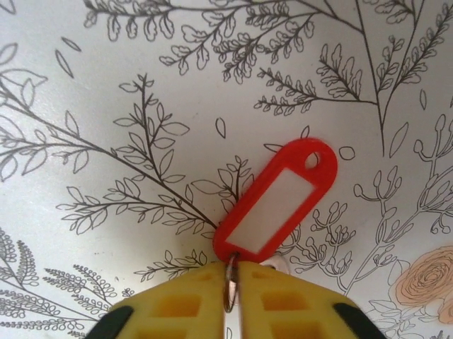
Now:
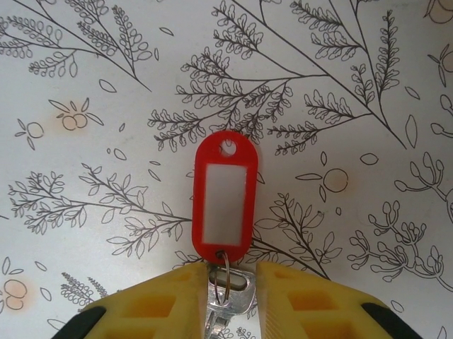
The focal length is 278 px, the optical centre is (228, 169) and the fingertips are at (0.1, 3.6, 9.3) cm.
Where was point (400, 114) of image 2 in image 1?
[400, 117]
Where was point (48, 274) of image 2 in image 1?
out of view
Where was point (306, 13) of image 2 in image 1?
out of view
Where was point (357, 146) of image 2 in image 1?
[344, 135]
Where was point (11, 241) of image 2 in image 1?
out of view
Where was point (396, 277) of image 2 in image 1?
[306, 271]
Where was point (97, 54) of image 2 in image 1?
out of view
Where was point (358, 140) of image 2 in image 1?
[348, 129]
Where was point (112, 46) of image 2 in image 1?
out of view
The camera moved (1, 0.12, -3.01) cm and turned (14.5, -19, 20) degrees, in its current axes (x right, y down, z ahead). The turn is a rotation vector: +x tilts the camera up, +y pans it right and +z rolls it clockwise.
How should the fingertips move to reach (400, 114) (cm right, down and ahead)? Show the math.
Same point in image 1: (400, 117)
Lens distortion: small
Without the rotation = (400, 117) rotated by (-14.5, 19, -20) degrees = (524, 94)
Shift in x = 524 - 400 = 124 px
Pixels from centre = 524 - 228 = 296 px
Depth = (focal length * move right - pixels from centre * move ahead) / shift = (278 * 1 - 296 * (-3.01)) / 124 = (278 - (-890.96)) / 124 = 1168.96 / 124 = 9.4 cm
Right of the camera = (x - centre x) * depth / focal length = (400 - 228) * 9.4 / 278 = 5.8 cm
Down from the camera = (y - centre y) * depth / focal length = (114 - 169) * 9.4 / 278 = -1.9 cm
Offset = (right, down, depth) - fingertips = (5.8, -1.9, 9.4) - (0.1, 3.6, 9.3) = (5.7, -5.5, 0.1) cm
Between the fingers? no
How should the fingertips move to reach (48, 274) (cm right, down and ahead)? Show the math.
Same point in image 1: out of view, so can't triangulate
Depth by eye ~ 10.7 cm
Right of the camera ~ -7.1 cm
Down from the camera ~ 4.1 cm
Offset = (right, down, depth) - fingertips = (-7.1, 4.1, 10.7) - (0.1, 3.6, 9.3) = (-7.2, 0.5, 1.4) cm
Between the fingers? no
